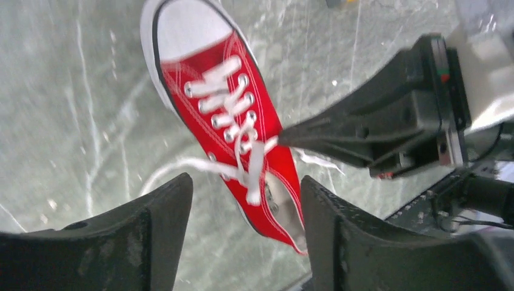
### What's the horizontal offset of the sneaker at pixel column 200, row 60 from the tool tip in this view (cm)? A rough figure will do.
Looks like 4 cm to the left.

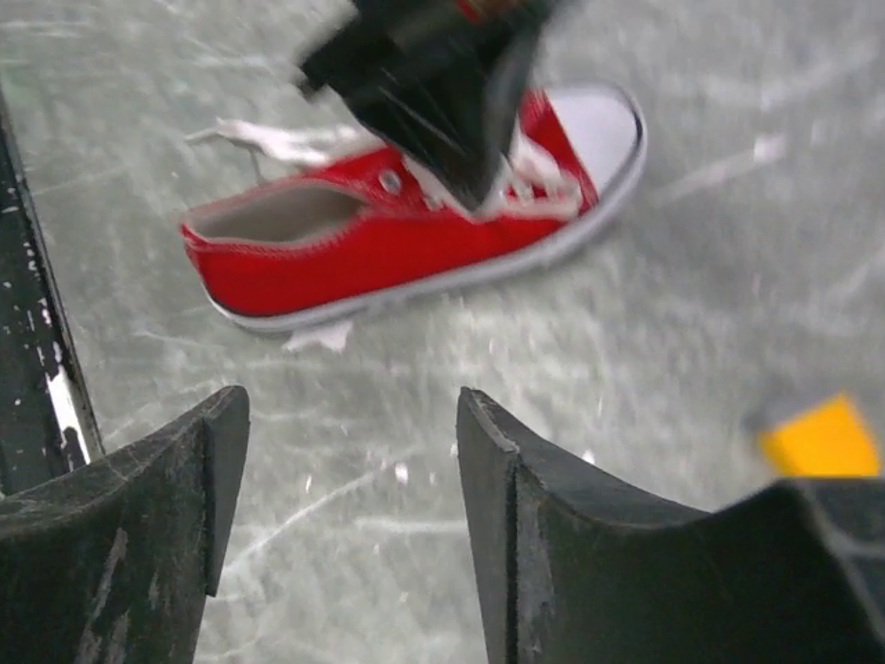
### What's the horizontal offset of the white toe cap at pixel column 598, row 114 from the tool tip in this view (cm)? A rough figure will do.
Looks like 12 cm to the right.

